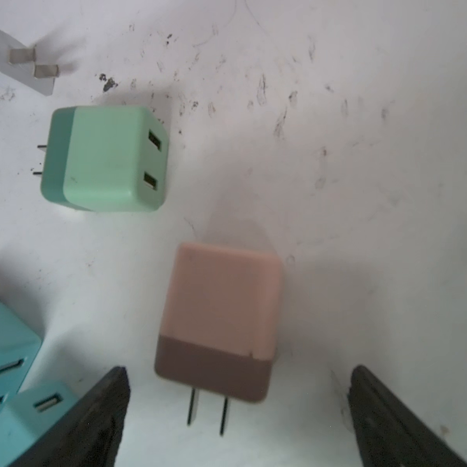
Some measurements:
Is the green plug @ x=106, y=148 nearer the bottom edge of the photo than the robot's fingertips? No.
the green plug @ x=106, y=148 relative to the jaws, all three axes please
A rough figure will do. 5 centimeters to the left, then 7 centimeters up, then 5 centimeters forward.
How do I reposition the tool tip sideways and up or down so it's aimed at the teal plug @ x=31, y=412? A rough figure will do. 8 centimeters to the left, then 2 centimeters down.
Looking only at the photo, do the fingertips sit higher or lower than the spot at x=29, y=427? Higher.
